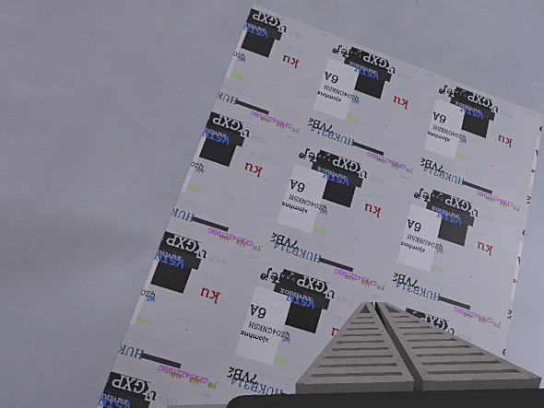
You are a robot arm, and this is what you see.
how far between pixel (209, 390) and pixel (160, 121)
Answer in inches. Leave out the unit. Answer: 6.0
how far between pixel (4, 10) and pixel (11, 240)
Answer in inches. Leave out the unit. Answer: 5.3
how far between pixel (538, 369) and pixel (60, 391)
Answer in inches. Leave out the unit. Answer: 10.4
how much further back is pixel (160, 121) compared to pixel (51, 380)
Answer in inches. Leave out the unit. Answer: 1.4
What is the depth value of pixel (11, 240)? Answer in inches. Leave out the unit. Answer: 8.0
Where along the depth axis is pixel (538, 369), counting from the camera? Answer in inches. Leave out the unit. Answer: 8.4
